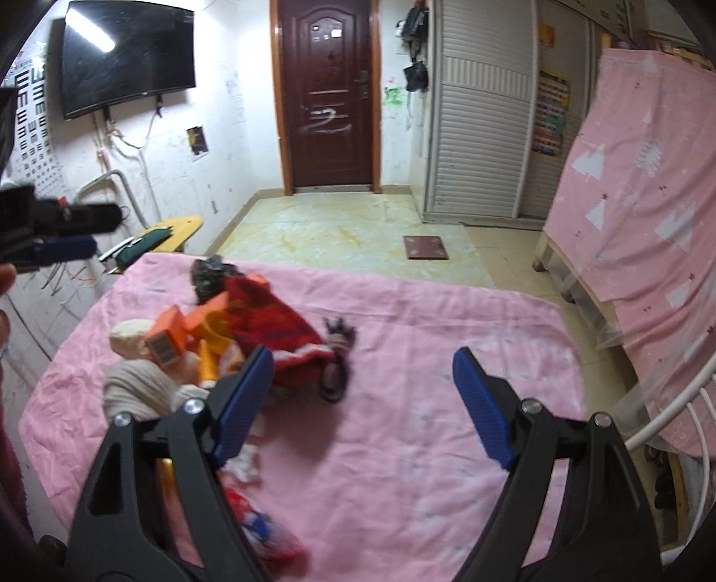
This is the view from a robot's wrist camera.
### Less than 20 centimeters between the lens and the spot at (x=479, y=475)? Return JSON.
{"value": true}

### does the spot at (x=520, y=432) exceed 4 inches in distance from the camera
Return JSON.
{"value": false}

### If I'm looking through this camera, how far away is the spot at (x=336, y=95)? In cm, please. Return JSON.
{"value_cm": 198.5}

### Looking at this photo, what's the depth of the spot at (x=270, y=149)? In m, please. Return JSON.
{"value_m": 2.232}

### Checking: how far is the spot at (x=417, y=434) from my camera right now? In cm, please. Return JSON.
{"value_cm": 16.4}

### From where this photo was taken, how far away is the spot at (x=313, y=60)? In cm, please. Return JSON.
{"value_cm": 176.3}

